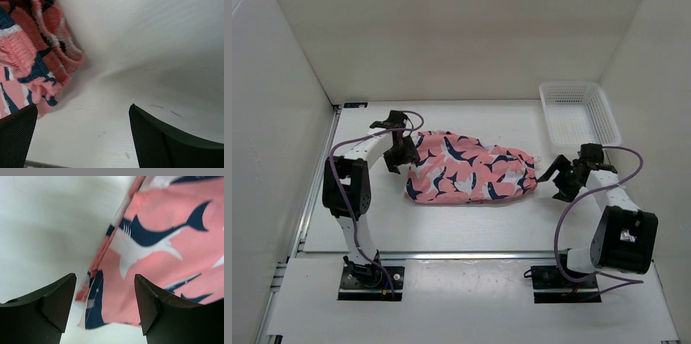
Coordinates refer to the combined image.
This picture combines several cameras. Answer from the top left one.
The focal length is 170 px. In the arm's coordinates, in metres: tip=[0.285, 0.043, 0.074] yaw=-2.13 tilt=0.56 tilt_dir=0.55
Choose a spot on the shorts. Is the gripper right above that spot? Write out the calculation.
Shorts: pixel (24, 45)
Going straight down, the gripper lands at: (113, 74)
Offset right in the image ≈ -0.075 m
Offset up in the image ≈ 0.037 m
Image right, in the arm's axes = (cos(yaw), sin(yaw)) = (cos(-2.13), sin(-2.13)) = (-0.531, -0.848)
Image up, in the arm's axes = (-sin(yaw), cos(yaw)) = (0.848, -0.531)
Move = offset right · image right + offset up · image up = -0.075 · (-0.531, -0.848) + 0.037 · (0.848, -0.531) = (0.071, 0.044) m
New position = tip + move = (0.285, 0.043) + (0.071, 0.044) = (0.356, 0.087) m
Distance to move = √(0.071² + 0.044²) = 0.084 m
Lined up (within 0.02 m)? 0.084 ≥ 0.02, so no
